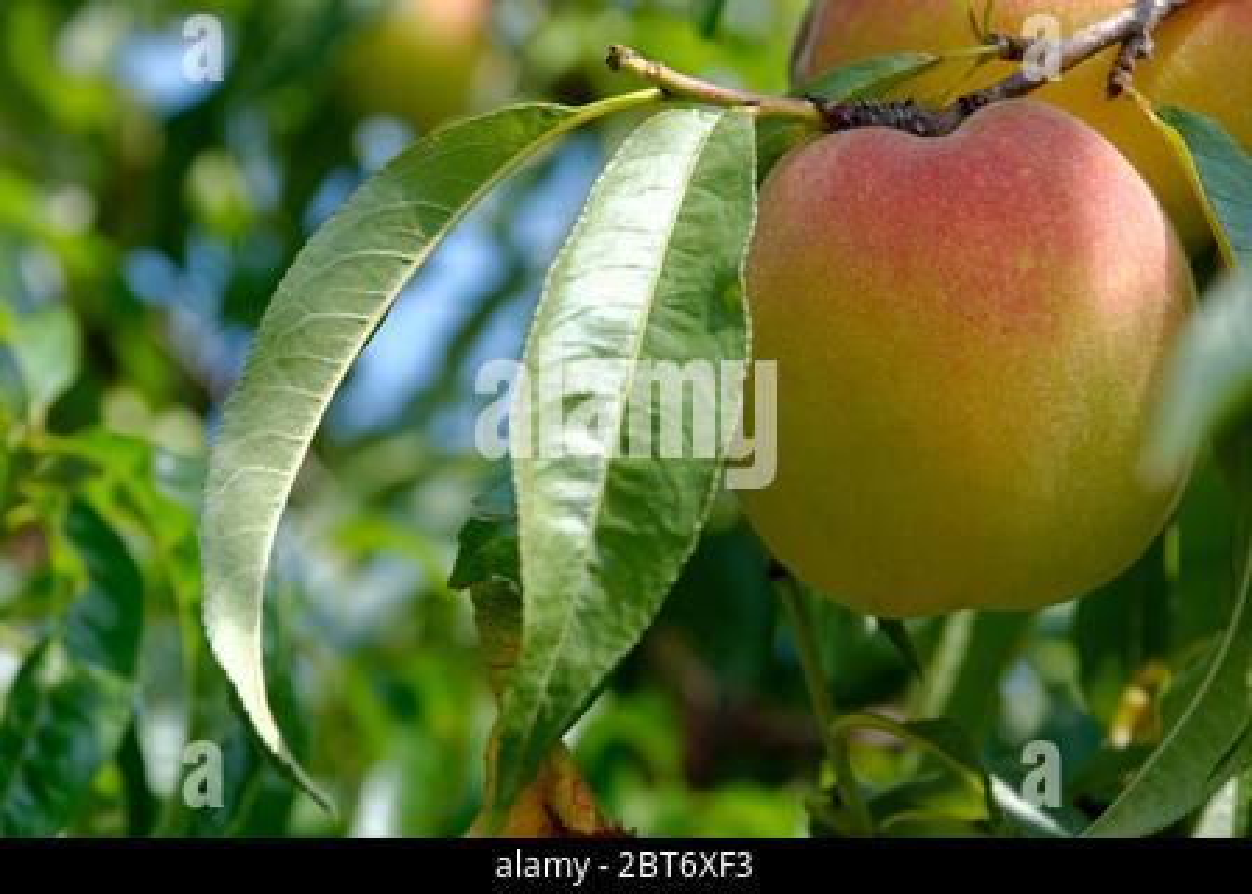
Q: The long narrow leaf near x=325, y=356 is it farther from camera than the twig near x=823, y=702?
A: No
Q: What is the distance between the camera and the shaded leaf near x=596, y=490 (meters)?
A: 0.505 m, roughly.
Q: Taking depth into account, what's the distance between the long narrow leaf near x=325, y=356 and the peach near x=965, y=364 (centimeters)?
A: Roughly 9.3 cm.
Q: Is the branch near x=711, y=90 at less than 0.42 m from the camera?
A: No
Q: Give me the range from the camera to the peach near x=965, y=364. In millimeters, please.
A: Somewhere near 541 mm.
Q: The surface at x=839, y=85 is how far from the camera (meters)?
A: About 0.575 m from the camera.
